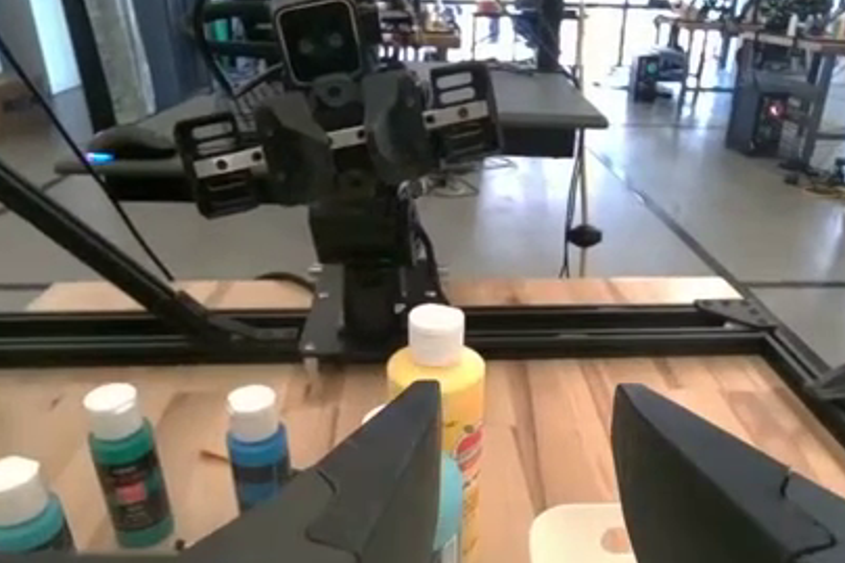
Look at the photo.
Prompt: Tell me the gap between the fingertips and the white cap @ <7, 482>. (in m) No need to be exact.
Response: 0.31

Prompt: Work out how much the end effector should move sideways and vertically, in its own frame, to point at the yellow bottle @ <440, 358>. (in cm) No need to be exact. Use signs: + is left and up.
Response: (+3, -7)

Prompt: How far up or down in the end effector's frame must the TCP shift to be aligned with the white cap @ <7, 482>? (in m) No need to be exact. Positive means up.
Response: -0.12

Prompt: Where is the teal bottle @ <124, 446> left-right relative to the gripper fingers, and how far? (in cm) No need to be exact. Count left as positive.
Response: +20

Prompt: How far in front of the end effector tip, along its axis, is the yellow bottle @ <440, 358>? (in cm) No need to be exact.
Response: 20

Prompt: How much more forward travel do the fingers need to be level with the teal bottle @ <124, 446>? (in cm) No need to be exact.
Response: 23

